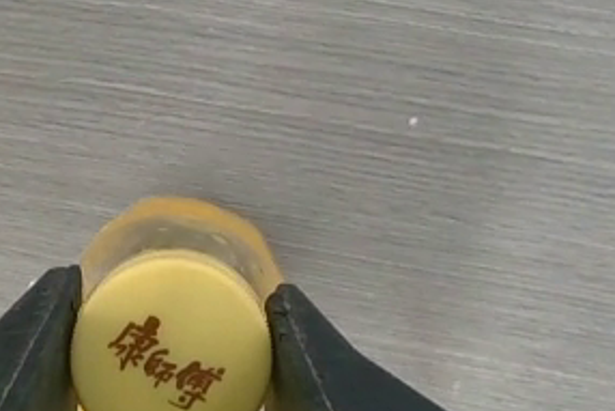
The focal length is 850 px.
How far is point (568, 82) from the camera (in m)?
0.339
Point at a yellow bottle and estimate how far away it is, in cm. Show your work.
Location: (173, 338)
Edge pixels: (81, 318), (269, 340)
Size in the image = √((269 - 81)² + (340 - 318)²) = 189 px
Actual size ≈ 2.7 cm
Depth = focal length × actual size / size in the image = 850 × 2.7 / 189 = 12.1 cm
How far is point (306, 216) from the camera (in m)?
0.349
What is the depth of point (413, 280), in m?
0.341
